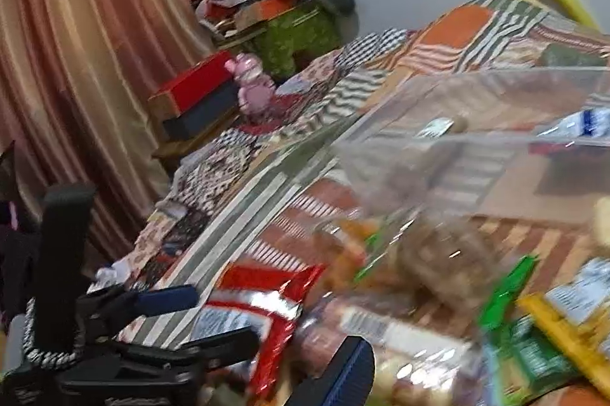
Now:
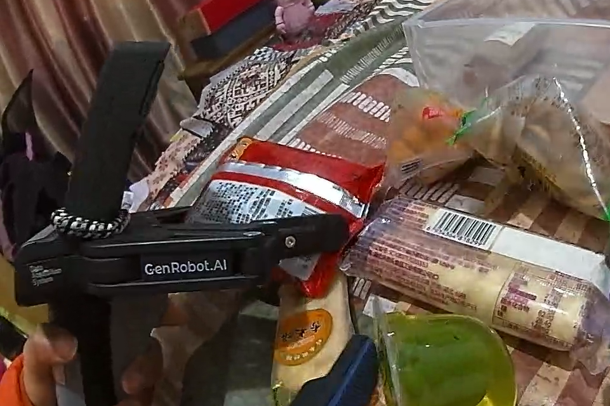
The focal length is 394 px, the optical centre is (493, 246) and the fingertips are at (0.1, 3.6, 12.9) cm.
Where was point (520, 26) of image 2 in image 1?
[437, 127]
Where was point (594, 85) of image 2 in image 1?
[498, 180]
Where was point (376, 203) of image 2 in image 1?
[308, 304]
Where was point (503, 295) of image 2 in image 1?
[396, 378]
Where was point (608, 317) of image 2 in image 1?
[474, 390]
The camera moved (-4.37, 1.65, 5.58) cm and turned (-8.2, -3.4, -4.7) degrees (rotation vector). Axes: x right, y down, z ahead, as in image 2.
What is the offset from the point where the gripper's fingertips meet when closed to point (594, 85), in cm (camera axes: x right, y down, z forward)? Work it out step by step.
Same point in image 1: (498, 180)
Lens distortion: too large to triangulate
Estimated depth ~ 22.3 cm
Right of the camera ~ 6.3 cm
Down from the camera ~ -10.0 cm
From the fingertips = (right, down, depth) - fingertips = (6.3, -10.0, 22.3) - (0.1, 3.6, 12.9) = (6.2, -13.6, 9.4) cm
Between the fingers? no
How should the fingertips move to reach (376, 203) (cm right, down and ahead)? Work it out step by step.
Same point in image 1: (308, 304)
Lens distortion: too large to triangulate
Estimated depth ~ 17.7 cm
Right of the camera ~ -5.5 cm
Down from the camera ~ -2.0 cm
From the fingertips = (right, down, depth) - fingertips = (-5.5, -2.0, 17.7) - (0.1, 3.6, 12.9) = (-5.6, -5.6, 4.8) cm
Between the fingers? no
